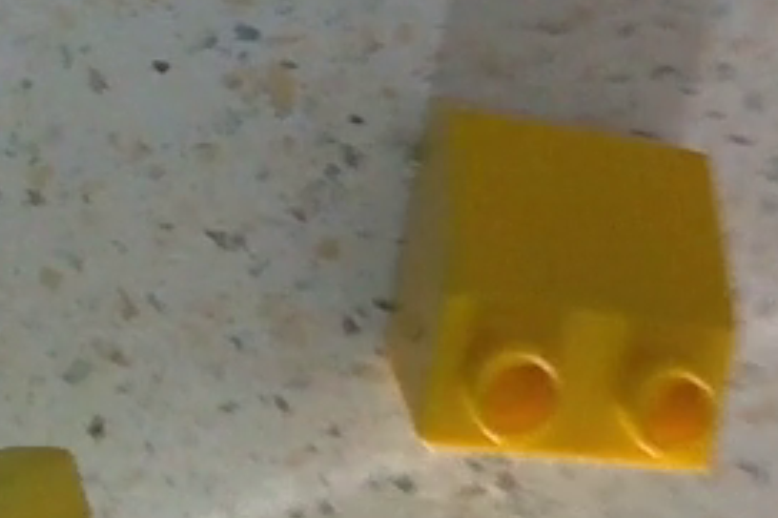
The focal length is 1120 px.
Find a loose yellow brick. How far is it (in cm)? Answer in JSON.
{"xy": [562, 290], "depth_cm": 11.0}
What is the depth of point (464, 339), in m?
0.11
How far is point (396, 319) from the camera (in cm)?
13.0
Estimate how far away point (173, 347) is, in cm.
12.8
